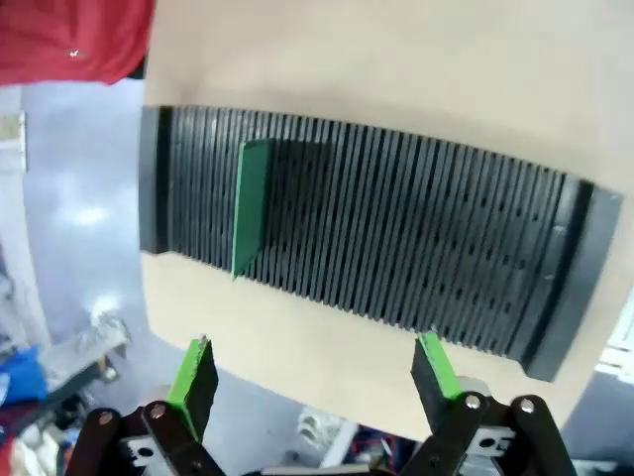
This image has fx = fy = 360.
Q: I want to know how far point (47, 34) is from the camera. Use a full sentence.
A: Relative to the camera, point (47, 34) sits at a depth of 30.7 centimeters.
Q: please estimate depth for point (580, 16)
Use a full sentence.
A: Seen from the camera, point (580, 16) lies at a depth of 21.1 centimeters.
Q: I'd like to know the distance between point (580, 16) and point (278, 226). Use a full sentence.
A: The 3D distance between point (580, 16) and point (278, 226) comes to 36.5 centimeters.
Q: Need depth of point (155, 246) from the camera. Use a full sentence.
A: Relative to the camera, point (155, 246) sits at a depth of 40.3 centimeters.
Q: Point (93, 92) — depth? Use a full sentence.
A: Judging by eye, point (93, 92) is 167.1 centimeters from the camera.
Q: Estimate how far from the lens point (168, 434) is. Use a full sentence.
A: In camera coordinates, point (168, 434) has a depth of 8.0 centimeters.
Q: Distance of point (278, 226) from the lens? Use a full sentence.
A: In this image, the depth of point (278, 226) is roughly 36.0 centimeters.
